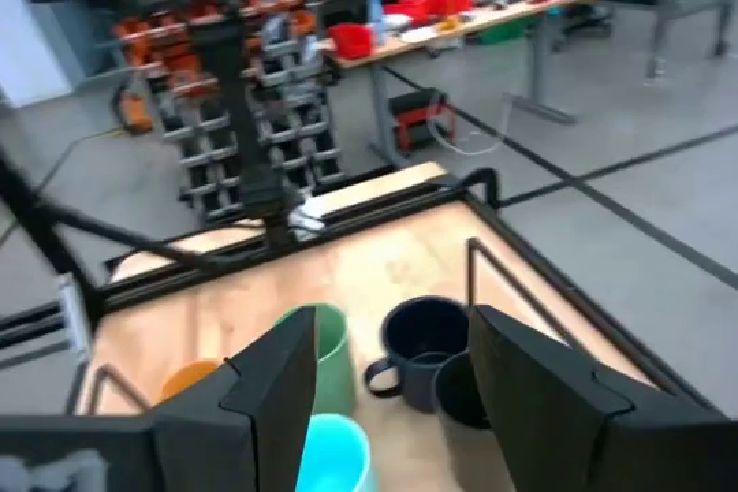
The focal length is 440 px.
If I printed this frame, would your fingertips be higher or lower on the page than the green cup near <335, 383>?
Higher.
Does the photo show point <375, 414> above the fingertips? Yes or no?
No.
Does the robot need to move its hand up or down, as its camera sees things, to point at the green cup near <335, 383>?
Down.
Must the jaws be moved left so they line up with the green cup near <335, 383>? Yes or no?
Yes.
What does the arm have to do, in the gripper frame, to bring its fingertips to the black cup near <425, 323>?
Right: 76 mm, down: 205 mm, forward: 352 mm.
